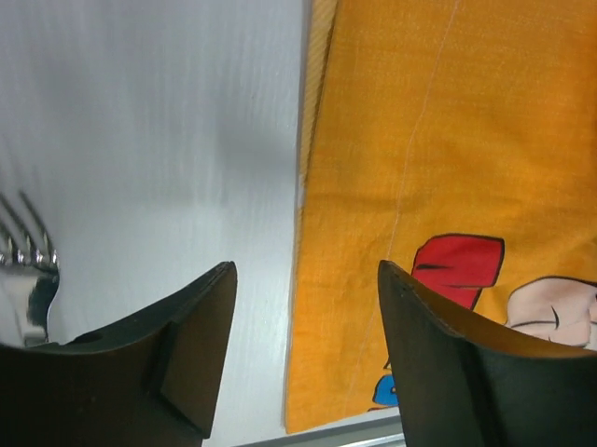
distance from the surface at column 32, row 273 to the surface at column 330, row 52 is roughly 16.3 centimetres
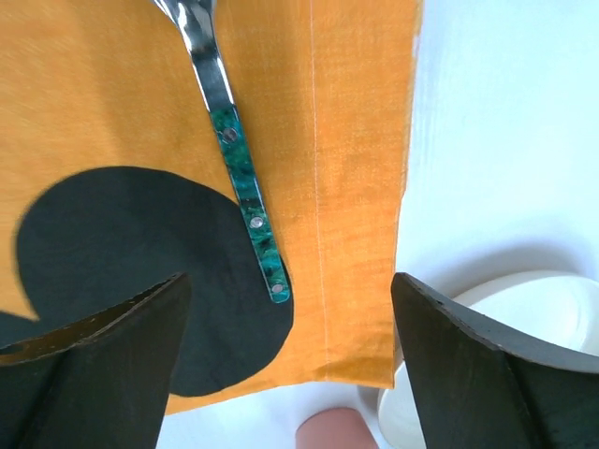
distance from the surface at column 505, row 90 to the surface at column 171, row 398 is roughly 27.3 centimetres
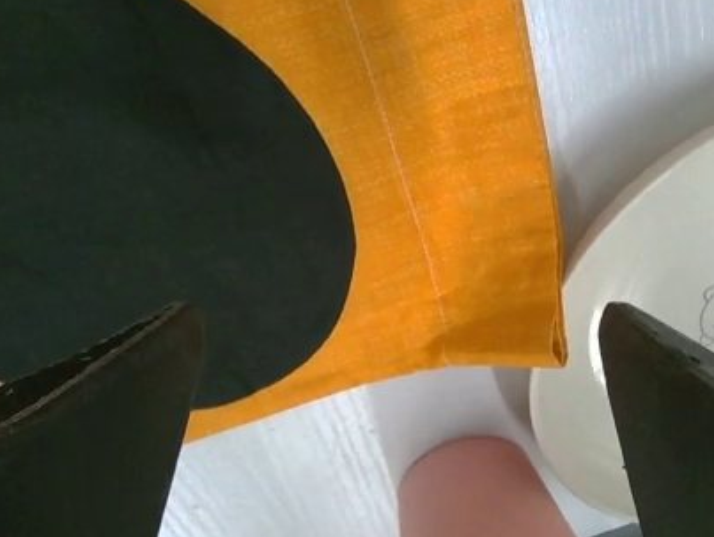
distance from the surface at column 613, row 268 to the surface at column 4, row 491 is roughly 21.1 centimetres
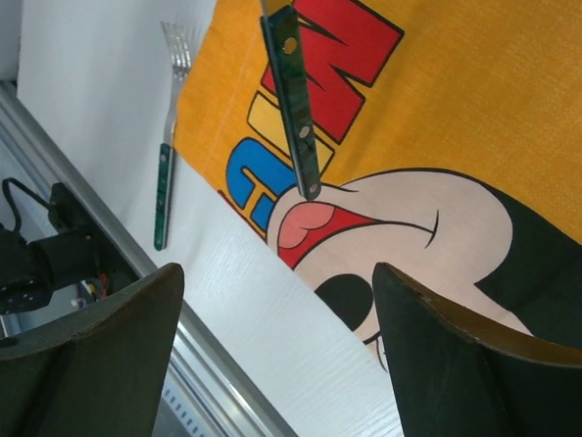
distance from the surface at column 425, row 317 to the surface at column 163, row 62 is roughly 31.8 centimetres
